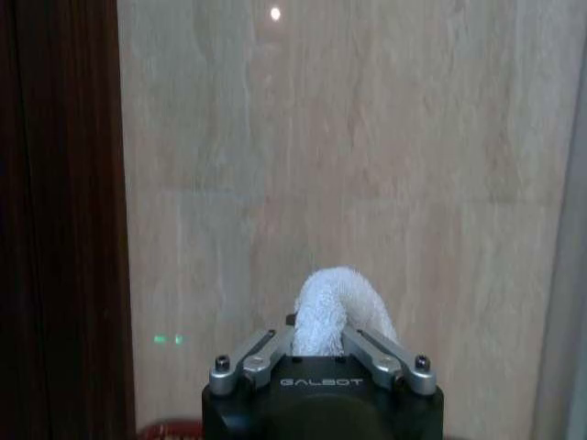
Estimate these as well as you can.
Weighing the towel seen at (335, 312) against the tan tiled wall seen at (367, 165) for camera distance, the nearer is the towel.
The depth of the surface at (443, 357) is 442 mm.
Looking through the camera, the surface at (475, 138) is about 403 mm away.
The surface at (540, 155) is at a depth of 404 mm.
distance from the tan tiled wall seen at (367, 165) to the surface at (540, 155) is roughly 235 mm
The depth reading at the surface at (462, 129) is 402 mm.
